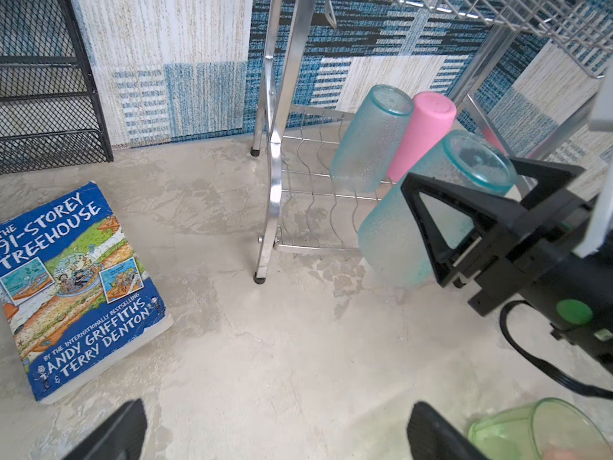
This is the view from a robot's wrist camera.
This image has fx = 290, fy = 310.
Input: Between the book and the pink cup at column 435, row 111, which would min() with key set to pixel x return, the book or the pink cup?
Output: the book
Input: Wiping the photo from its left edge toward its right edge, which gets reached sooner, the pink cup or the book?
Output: the book
